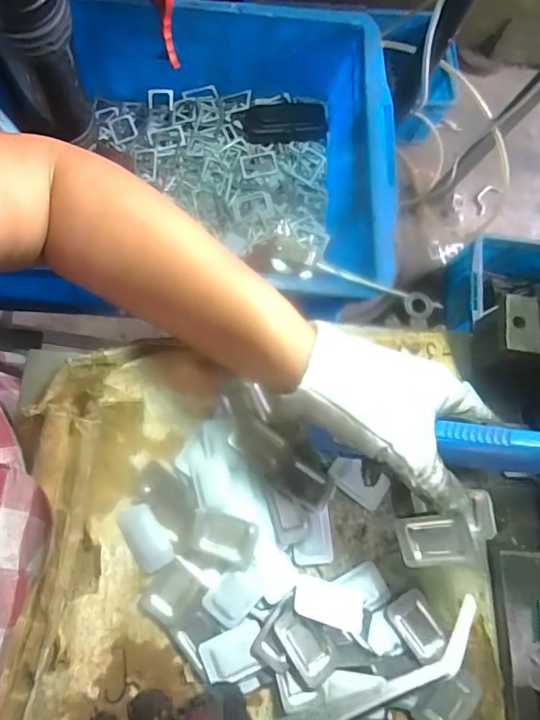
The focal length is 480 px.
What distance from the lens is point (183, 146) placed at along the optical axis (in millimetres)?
623

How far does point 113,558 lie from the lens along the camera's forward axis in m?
0.315

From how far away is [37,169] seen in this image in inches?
10.65

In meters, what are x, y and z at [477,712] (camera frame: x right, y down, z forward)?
(0.114, 0.204, 0.323)

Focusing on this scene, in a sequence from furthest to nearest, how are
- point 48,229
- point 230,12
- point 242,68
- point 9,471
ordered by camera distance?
1. point 242,68
2. point 230,12
3. point 48,229
4. point 9,471

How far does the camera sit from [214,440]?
1.051 ft

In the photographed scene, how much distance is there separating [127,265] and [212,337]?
0.222ft

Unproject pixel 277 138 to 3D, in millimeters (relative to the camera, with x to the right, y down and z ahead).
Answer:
(3, -302, 635)

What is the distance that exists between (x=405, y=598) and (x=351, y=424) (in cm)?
14.6

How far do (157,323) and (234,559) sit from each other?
15.5 cm

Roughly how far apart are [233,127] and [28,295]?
1.161 ft

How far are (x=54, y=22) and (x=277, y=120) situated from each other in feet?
1.012

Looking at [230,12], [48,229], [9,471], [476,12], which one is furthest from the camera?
[476,12]

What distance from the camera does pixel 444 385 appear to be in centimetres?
28.4

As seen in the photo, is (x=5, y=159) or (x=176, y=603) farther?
(x=176, y=603)

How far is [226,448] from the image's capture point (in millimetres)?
321

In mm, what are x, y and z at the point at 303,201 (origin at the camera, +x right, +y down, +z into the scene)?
(35, -216, 642)

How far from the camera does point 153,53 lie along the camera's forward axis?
1.841ft

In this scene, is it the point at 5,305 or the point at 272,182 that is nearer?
the point at 5,305

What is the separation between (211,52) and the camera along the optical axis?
574mm

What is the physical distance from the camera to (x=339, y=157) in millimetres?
641

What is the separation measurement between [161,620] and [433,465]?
19.2 cm
